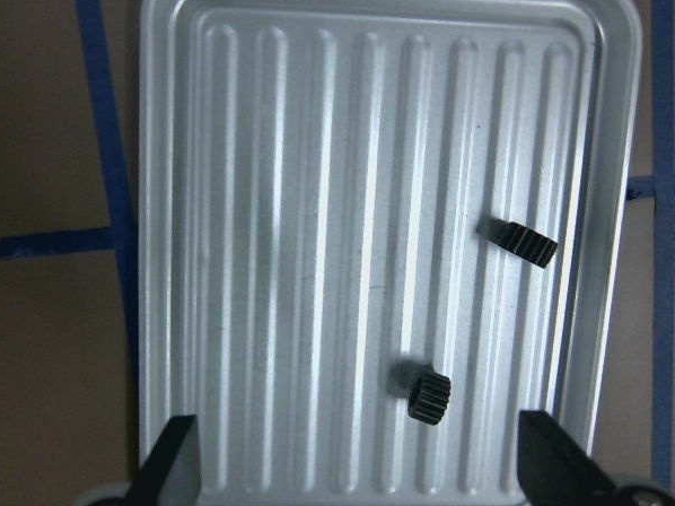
**How far off are the gripper fingertips from the tray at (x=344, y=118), in inches?**
4.9

